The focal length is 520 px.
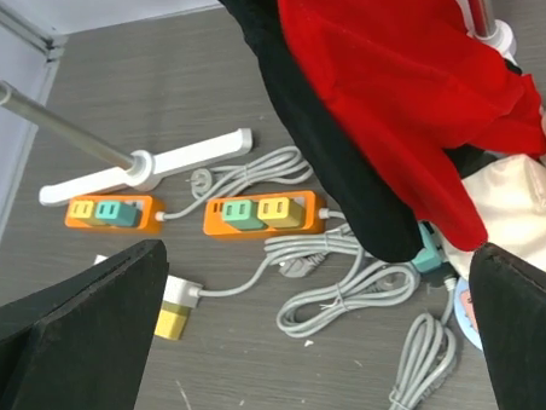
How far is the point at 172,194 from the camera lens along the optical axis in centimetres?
77.6

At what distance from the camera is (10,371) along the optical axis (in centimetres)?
8.2

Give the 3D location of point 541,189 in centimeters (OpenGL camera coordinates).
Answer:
(26.0, 1.5, -48.1)

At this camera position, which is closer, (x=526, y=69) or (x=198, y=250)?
(x=526, y=69)

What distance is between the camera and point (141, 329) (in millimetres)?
134

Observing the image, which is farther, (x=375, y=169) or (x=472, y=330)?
(x=472, y=330)

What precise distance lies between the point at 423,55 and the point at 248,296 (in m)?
0.40

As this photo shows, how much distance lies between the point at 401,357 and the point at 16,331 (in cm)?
51.4

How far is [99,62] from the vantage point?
957 millimetres

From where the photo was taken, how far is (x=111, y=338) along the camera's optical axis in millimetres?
116

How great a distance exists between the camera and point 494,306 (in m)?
0.12

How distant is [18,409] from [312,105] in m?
0.24

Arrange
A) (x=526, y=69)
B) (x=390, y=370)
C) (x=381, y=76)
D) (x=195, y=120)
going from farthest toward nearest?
1. (x=195, y=120)
2. (x=526, y=69)
3. (x=390, y=370)
4. (x=381, y=76)

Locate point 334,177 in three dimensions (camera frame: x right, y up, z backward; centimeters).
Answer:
(4.1, 1.9, -34.4)

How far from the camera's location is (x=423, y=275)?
1.809 ft

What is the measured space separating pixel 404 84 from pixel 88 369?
290mm

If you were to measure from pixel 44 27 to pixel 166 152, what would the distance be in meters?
0.45

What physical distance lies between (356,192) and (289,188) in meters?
0.34

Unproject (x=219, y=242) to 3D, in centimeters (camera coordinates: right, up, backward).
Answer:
(-6.9, -5.0, -71.4)

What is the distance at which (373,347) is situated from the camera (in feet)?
1.88

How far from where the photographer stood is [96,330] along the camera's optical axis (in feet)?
0.36

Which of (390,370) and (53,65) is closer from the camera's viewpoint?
(390,370)

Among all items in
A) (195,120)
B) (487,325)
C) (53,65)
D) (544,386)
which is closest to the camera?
(544,386)
